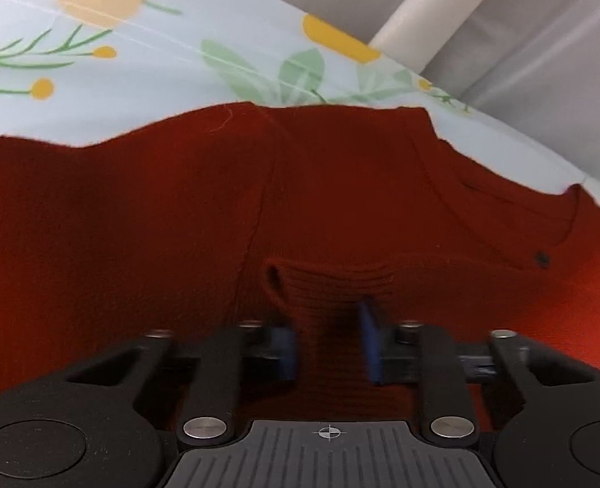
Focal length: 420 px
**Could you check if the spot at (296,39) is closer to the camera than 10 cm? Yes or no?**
no

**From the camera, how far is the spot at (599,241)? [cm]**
27.6 cm.

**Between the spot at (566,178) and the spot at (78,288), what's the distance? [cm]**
Straight line: 35.8 cm.

